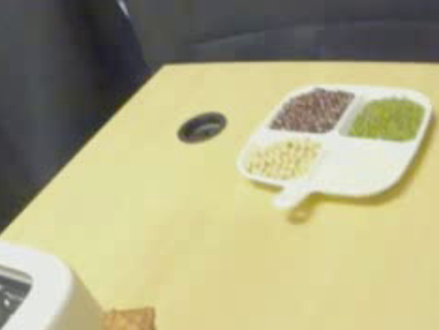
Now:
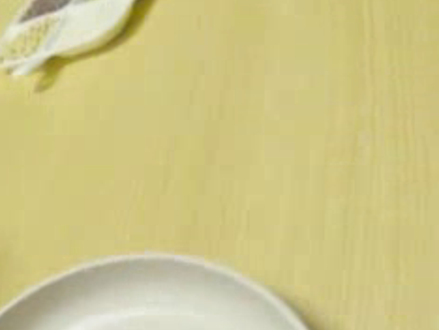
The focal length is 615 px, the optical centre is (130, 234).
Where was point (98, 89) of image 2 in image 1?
[359, 247]
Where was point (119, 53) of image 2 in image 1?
[383, 212]
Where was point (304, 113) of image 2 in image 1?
out of view
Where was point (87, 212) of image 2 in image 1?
out of view
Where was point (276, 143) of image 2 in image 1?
out of view
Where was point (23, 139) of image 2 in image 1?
[274, 274]
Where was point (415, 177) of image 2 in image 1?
out of view
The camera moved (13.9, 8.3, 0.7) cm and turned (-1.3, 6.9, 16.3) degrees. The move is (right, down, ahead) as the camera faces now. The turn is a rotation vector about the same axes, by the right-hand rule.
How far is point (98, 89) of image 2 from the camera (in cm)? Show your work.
Same point in image 1: (359, 247)
Lens distortion: too large to triangulate
Depth: about 44.7 cm
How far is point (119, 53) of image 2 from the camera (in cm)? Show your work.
Same point in image 1: (383, 212)
Lens distortion: too large to triangulate
Depth: about 46.2 cm
